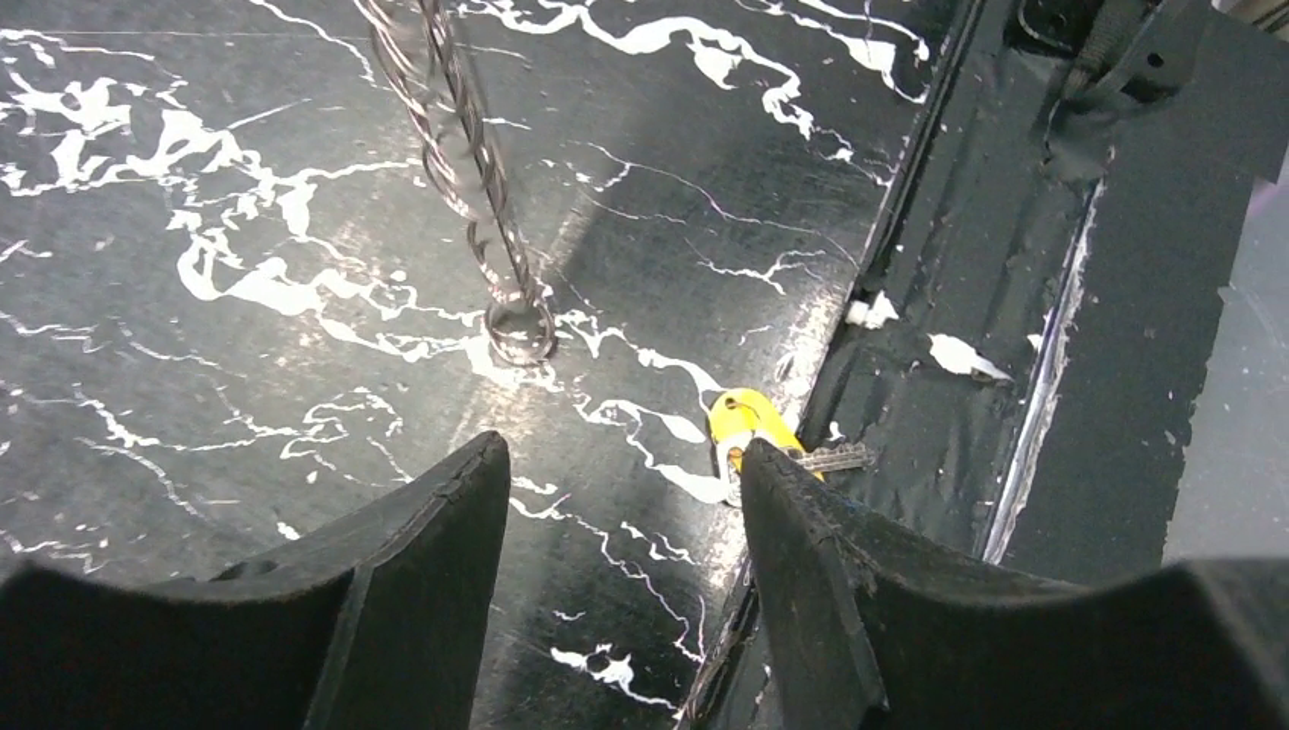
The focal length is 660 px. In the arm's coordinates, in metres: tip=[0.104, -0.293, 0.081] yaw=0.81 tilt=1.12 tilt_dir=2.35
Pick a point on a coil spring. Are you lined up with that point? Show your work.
Coil spring: pixel (444, 90)
Going straight down, the gripper lands at: (613, 474)
Gap right in the picture ≈ -0.063 m
Gap up in the picture ≈ 0.137 m
Picture right, in the arm's axes = (cos(yaw), sin(yaw)) = (cos(0.81), sin(0.81)) = (0.689, 0.724)
Picture up, in the arm's axes = (-sin(yaw), cos(yaw)) = (-0.724, 0.689)
Move = gap right × picture right + gap up × picture up = -0.063 × (0.689, 0.724) + 0.137 × (-0.724, 0.689) = (-0.143, 0.049) m
New position = tip + move = (0.104, -0.293) + (-0.143, 0.049) = (-0.039, -0.244) m
Length of the move = √((-0.143)² + 0.049²) = 0.151 m
Lined up (within 0.02 m)? 0.151 ≥ 0.02, so no
